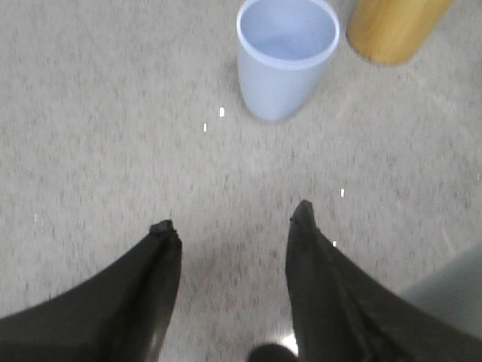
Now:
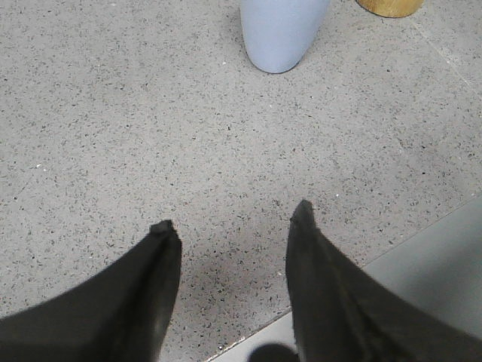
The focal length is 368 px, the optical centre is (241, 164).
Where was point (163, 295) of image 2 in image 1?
on the gripper
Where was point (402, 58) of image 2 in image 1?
[398, 106]
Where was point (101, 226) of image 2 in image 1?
hidden
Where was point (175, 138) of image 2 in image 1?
[172, 189]
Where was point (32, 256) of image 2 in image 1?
hidden
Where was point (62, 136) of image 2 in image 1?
[59, 188]
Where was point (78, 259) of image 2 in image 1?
hidden
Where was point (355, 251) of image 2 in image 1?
hidden
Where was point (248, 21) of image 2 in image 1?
[245, 77]
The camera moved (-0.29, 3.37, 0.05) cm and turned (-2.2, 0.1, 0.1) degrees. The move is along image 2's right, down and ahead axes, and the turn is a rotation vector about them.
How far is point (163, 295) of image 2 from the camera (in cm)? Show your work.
Match in image 1: it moves with the camera, so can't triangulate
Depth ≈ 10.1 cm
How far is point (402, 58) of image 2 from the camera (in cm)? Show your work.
Match in image 1: (398, 106)
Lens distortion: small
Without the rotation = (398, 106) rotated by (2.2, -0.1, -0.1) degrees = (398, 91)
Disparity in y = 91 − 58 = 33 px
Pixels from centre = 91 − 164 = -73 px
Depth = (focal length × move down − pixels from centre × move ahead) ÷ disparity = (368 × 3.37 − (-73) × 0.05) ÷ 33 = (1240.16 − (-3.65)) ÷ 33 = 1243.81 ÷ 33 = 37.7 cm
